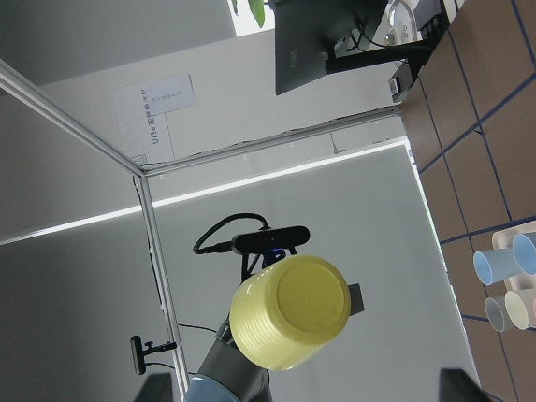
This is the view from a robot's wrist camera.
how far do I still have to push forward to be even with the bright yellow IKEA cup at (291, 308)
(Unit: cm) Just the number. 14.0
